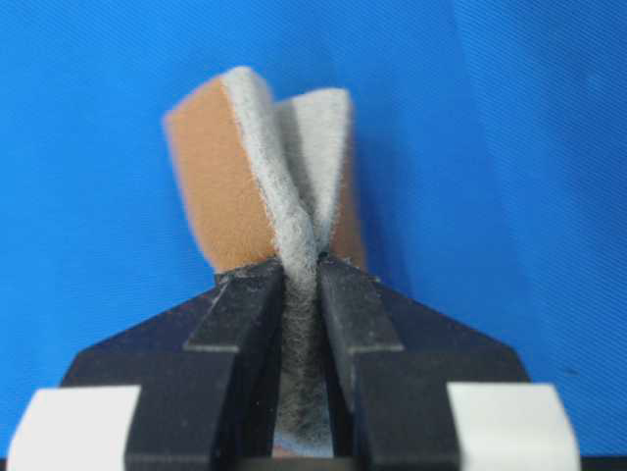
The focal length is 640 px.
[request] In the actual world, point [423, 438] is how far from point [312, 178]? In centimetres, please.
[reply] 10.4
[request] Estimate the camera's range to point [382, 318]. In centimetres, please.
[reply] 9.7
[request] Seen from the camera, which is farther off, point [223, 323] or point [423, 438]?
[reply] point [223, 323]
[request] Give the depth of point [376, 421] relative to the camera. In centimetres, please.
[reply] 7.0
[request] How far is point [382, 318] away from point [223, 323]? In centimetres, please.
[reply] 2.4
